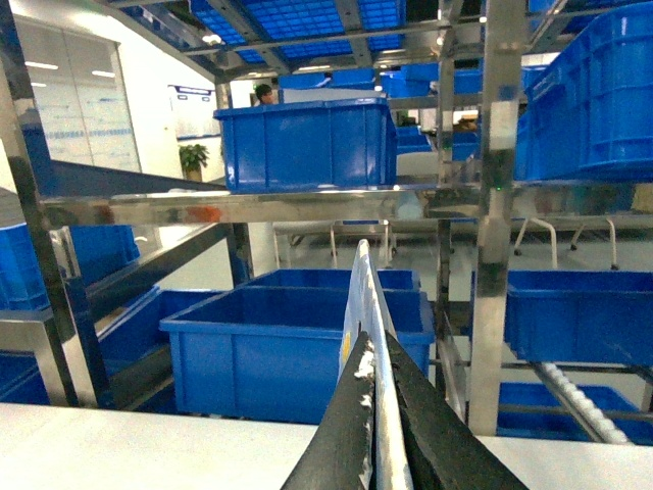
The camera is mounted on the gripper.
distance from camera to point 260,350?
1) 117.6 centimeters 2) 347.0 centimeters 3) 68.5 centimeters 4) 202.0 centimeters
3)
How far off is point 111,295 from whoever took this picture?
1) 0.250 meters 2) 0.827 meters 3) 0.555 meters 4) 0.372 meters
2)
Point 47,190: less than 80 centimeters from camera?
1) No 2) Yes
2)
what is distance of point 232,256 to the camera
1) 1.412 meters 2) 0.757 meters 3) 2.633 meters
1)
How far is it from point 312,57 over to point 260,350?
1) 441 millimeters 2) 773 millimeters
2)
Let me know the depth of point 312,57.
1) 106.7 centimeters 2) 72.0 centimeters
1)
